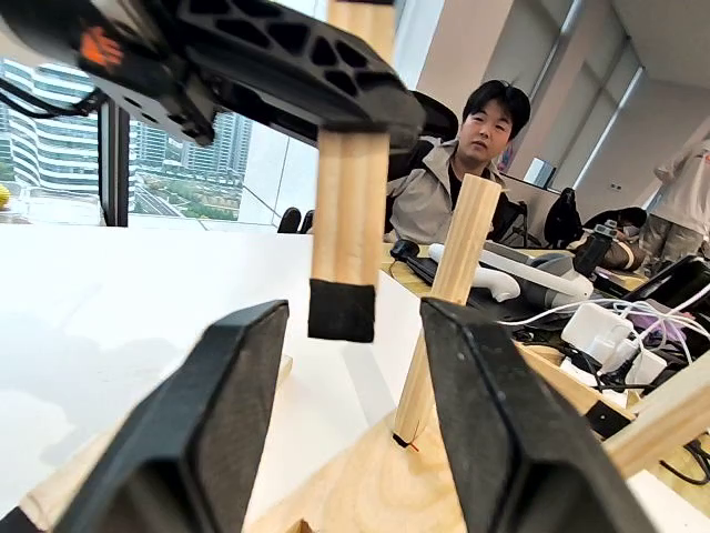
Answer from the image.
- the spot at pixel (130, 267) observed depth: 16 inches
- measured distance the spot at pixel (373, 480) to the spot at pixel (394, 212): 41 inches
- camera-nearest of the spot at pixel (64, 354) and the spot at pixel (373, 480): The spot at pixel (373, 480)
